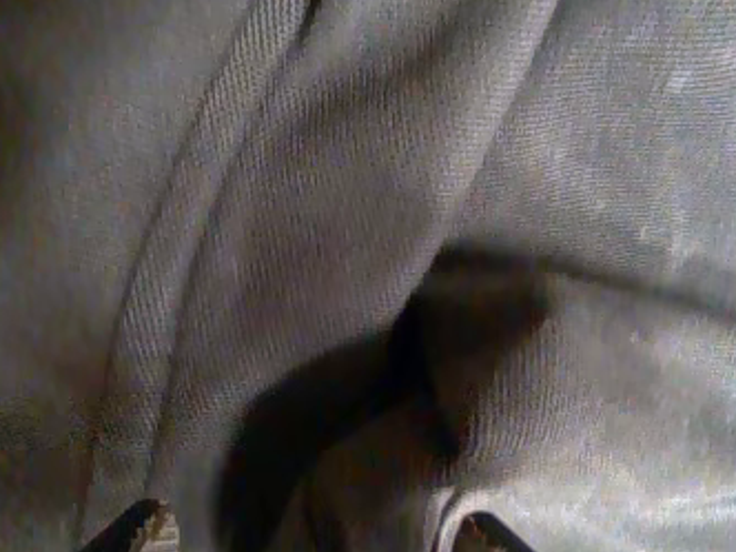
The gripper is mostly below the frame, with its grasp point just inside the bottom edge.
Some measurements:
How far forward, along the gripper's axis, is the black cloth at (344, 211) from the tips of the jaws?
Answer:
The black cloth at (344, 211) is 0.035 metres ahead.
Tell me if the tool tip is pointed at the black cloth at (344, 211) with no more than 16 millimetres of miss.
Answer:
Nope.
